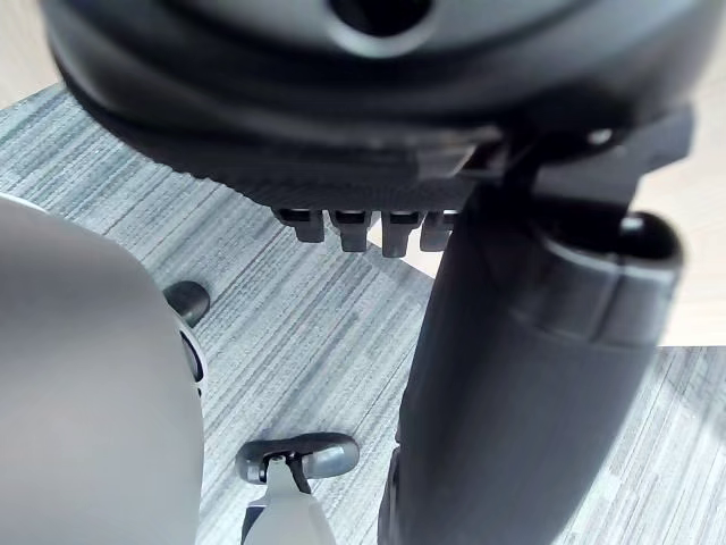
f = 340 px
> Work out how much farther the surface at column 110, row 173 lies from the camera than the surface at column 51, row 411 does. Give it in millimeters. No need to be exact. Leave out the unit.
389
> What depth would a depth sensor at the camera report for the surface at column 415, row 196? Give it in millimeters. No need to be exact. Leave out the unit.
67
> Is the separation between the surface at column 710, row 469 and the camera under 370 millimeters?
no
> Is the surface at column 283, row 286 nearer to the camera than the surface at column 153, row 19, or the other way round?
surface at column 153, row 19
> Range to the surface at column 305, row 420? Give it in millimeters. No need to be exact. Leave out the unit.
566
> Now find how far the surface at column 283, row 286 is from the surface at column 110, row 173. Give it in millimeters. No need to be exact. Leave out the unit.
310
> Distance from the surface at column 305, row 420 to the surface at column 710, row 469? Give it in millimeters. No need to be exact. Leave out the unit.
1014
